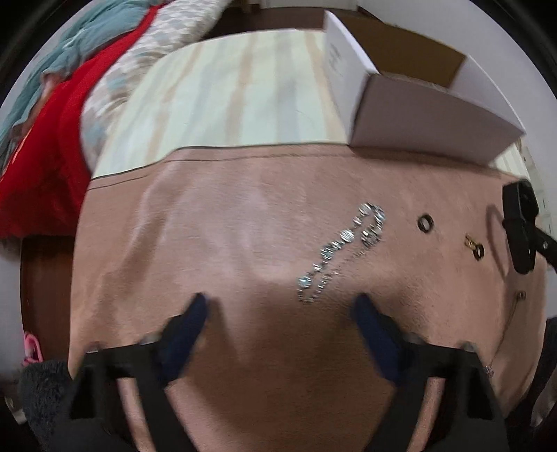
Looking at this photo, what's the depth of the spot at 261,196?
A) 13.7 cm B) 8.2 cm
A
If you stretched a string from the spot at 202,352 straight to the spot at 151,366, how long would it be?
A) 68.9 cm B) 14.8 cm C) 31.9 cm D) 6.8 cm
D
what is distance of the spot at 139,237 to the camera
A) 13.1 cm B) 8.7 cm C) 19.8 cm
A
What's the distance to the spot at 200,313 from the camera position?
A) 14.9 cm B) 10.2 cm
B
How much distance separates the camera from the spot at 284,157?
A) 6.8 cm B) 14.4 cm C) 30.4 cm
B
So how far away from us is the spot at 202,352 in this picture?
A) 4.9 cm B) 11.5 cm C) 3.2 cm D) 7.5 cm
B
How far is the spot at 151,366 from me, looking through this camera?
A) 0.6 cm B) 2.6 cm C) 5.3 cm D) 1.3 cm
C
For the log: distance between the spot at 202,257 and the spot at 261,196?
A) 5.5 cm B) 7.8 cm
A
